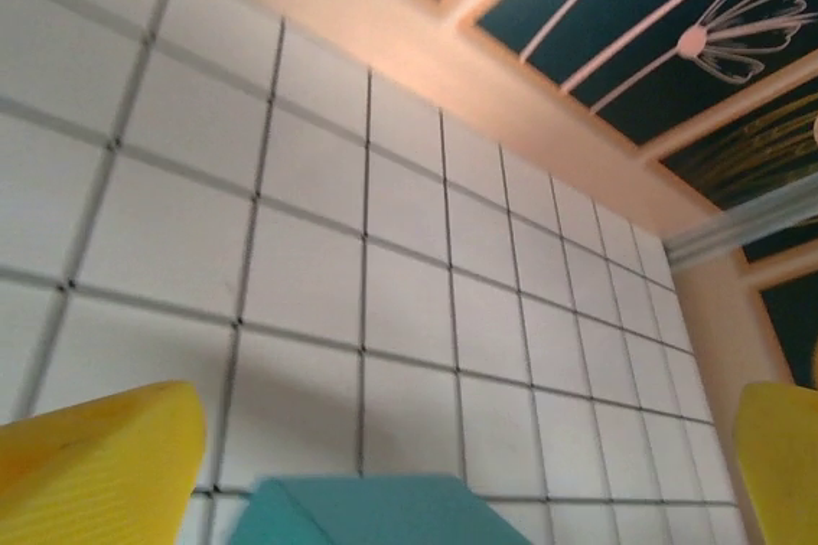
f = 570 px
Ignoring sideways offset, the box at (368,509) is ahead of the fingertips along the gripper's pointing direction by 0.094 m.
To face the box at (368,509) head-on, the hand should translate 0.042 m to the left and 0.160 m down.
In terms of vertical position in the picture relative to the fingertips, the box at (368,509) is further down.
